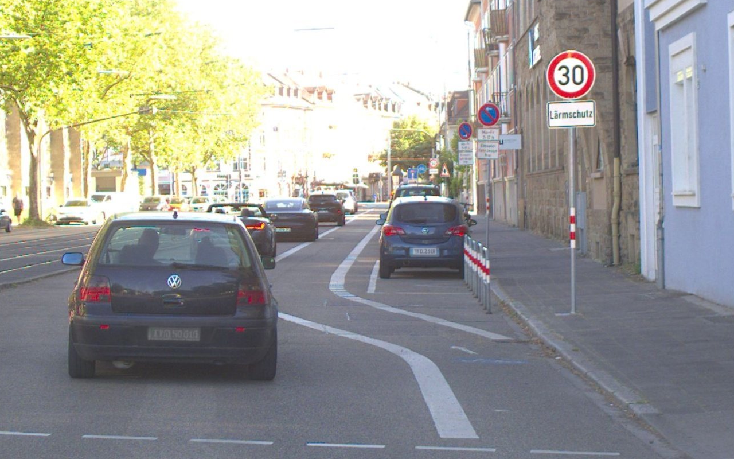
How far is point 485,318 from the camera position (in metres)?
25.1

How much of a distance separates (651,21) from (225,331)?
66.8 feet

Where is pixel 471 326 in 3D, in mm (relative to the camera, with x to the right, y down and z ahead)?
(1265, 1160, 23792)

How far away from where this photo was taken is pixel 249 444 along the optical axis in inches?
484

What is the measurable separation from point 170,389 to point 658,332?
7.31m

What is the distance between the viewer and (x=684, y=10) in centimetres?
2703

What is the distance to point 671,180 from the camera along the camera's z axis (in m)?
31.2

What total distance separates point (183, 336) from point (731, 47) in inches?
445

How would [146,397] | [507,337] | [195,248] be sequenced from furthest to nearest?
[507,337]
[195,248]
[146,397]

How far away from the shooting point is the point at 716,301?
2527 centimetres

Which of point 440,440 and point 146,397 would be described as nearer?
point 440,440

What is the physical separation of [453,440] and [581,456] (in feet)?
3.15

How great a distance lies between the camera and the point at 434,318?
25092 millimetres

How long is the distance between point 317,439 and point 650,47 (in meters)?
22.7

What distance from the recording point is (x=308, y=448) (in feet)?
39.9

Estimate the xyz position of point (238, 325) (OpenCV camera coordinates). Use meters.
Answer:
(-0.99, 0.74, 15.15)

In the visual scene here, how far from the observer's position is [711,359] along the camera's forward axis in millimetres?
18008

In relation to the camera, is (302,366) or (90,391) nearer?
(90,391)

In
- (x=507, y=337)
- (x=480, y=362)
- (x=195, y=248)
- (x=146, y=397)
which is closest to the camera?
(x=146, y=397)

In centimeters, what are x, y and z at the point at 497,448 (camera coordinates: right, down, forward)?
(82, 137, 1234)

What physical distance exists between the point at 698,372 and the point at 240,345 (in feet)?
13.9

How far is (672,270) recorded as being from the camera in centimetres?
3131

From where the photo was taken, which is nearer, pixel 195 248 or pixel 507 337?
pixel 195 248
